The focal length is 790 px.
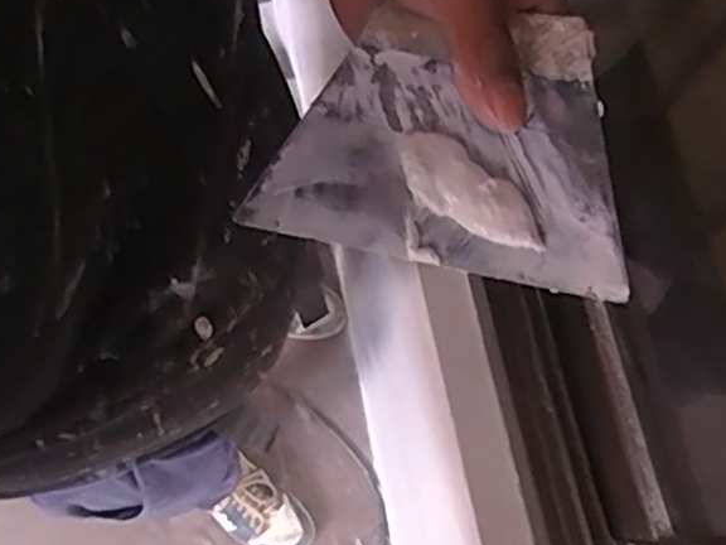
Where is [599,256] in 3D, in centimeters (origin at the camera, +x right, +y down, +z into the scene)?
(8.3, -0.6, 27.8)

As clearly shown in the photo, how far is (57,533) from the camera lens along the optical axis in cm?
141.0

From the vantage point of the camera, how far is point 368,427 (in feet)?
4.728

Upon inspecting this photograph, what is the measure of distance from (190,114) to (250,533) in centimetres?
115.0

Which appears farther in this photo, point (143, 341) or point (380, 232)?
point (143, 341)

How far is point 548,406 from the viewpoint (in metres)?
0.451

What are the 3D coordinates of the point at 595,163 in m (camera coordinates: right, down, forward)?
(0.083, -0.039, 0.285)

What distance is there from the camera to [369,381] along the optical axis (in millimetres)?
1465

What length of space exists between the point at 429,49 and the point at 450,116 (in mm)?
29

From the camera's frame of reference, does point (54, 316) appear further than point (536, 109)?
No

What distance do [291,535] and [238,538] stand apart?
0.305 feet

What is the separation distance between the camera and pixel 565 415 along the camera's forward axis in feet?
1.466

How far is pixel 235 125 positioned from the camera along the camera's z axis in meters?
0.335

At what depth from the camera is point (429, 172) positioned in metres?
0.289

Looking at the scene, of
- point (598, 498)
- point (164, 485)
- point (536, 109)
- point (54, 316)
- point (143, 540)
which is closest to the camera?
point (54, 316)

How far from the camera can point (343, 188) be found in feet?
0.987

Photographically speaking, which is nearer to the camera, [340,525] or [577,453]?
[577,453]

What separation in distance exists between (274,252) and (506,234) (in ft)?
0.466

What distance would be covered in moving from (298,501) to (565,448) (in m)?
1.034

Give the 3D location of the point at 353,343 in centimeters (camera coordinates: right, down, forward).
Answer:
(-1.7, 13.2, 147.0)

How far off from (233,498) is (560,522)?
985 millimetres

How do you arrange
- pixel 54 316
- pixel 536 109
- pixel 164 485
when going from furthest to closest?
1. pixel 164 485
2. pixel 536 109
3. pixel 54 316

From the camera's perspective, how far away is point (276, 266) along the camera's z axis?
397 mm
